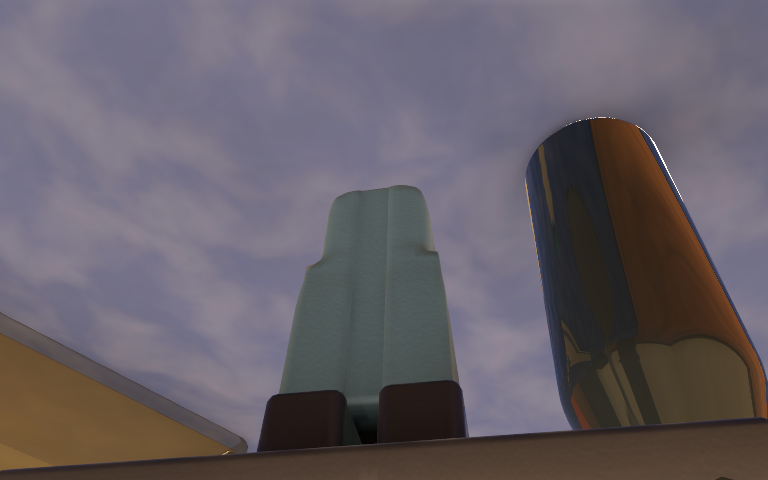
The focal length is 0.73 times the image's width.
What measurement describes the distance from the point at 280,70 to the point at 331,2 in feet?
0.110

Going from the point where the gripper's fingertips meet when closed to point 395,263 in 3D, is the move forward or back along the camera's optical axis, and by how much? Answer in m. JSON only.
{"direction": "back", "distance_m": 0.032}

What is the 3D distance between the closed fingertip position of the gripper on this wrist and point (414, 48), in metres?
0.105

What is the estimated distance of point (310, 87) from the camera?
22.0cm

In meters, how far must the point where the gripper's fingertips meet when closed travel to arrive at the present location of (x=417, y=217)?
0.024

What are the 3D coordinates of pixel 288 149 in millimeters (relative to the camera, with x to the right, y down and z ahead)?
(-41, -38, 240)

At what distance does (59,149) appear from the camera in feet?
0.825

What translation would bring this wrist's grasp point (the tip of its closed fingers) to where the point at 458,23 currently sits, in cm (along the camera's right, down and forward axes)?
(2.5, -7.9, 6.7)

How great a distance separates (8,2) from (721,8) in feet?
0.823

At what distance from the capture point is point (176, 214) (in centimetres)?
27.1

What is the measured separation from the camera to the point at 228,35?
0.209 metres

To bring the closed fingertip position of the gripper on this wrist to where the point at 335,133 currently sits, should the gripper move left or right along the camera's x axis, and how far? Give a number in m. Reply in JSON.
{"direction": "left", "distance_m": 0.021}

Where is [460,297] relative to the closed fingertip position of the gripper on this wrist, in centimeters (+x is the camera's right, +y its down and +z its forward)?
(3.8, 2.7, 16.0)

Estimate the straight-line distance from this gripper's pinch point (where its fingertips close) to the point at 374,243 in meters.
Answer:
0.026

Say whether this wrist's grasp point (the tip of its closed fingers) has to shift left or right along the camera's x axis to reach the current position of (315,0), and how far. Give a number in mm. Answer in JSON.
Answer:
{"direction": "left", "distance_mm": 25}

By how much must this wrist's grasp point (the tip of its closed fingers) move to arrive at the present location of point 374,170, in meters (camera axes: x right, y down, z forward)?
(-0.006, -0.033, 0.112)

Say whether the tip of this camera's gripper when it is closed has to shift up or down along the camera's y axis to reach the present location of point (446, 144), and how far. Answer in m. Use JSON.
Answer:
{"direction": "up", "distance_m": 0.042}

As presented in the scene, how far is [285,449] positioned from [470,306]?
0.229 meters

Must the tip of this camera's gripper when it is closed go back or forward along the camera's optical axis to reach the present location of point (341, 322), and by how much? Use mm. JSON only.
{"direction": "back", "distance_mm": 41}

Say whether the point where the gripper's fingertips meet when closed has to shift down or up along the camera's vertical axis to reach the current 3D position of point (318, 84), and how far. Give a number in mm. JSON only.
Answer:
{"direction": "up", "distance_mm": 63}
